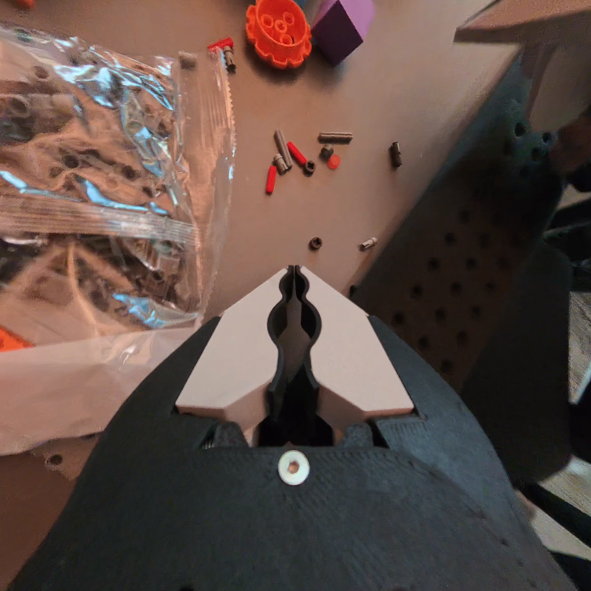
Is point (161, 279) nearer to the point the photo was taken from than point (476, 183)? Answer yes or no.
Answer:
yes
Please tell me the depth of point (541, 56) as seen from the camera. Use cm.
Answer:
~12.0 cm
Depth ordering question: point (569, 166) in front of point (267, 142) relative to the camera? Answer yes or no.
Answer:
no
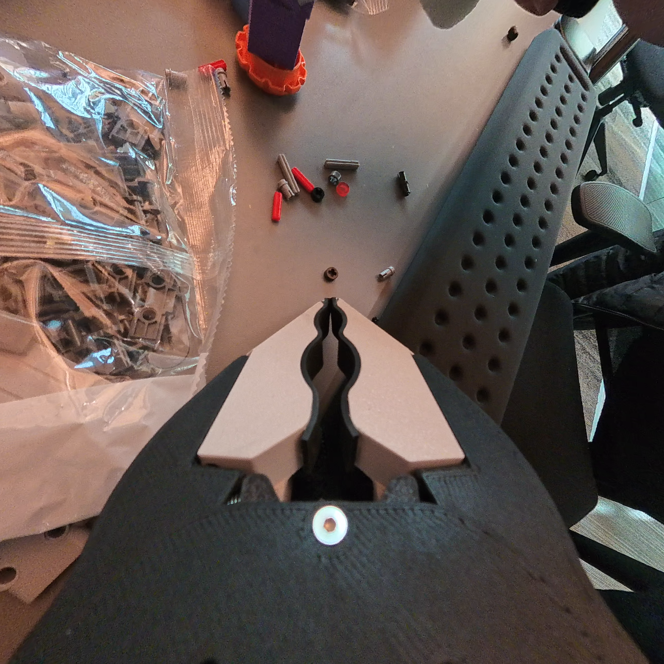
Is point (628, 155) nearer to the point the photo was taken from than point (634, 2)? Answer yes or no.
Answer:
no
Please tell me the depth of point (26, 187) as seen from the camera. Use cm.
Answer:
~9.5 cm
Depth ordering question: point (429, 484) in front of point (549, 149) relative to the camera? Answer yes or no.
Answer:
yes
